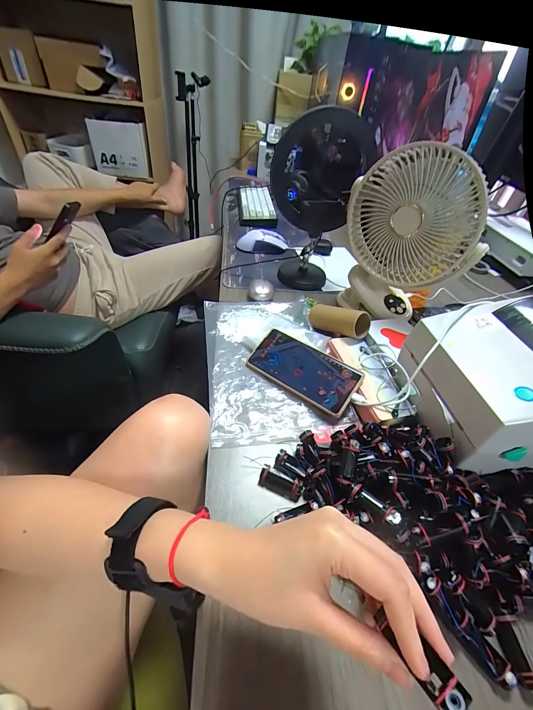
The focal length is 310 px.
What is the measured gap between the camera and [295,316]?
58.1 centimetres

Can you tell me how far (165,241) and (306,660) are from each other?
135.7 centimetres

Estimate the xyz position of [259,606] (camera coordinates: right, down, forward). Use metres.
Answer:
(-0.004, 0.150, 0.184)

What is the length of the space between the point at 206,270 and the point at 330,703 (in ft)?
3.730

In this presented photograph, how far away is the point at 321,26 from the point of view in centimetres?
138.9

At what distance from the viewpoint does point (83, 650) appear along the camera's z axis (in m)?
0.304

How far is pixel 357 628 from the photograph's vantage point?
0.173 meters

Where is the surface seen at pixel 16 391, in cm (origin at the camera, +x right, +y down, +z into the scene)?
(-72.5, 10.7, 89.5)

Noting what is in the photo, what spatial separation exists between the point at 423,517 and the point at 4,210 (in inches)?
54.85

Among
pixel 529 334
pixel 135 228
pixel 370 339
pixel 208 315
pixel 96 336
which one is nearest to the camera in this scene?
pixel 529 334

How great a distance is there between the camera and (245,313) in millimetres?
575

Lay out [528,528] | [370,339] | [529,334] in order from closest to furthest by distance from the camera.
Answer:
[528,528], [529,334], [370,339]

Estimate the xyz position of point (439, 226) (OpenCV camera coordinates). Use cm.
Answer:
(26.3, -19.5, 46.9)

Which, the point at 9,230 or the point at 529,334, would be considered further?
the point at 9,230

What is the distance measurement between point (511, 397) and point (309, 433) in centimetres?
20.7

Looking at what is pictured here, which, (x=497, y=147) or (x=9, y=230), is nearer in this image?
(x=497, y=147)

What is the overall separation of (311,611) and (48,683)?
0.992ft

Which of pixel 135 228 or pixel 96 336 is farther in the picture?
pixel 135 228

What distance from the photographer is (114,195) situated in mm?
1252

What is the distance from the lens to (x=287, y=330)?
1.684 ft

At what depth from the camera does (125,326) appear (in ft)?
3.323

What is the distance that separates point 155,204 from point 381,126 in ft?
2.966

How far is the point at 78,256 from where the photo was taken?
103.3 centimetres
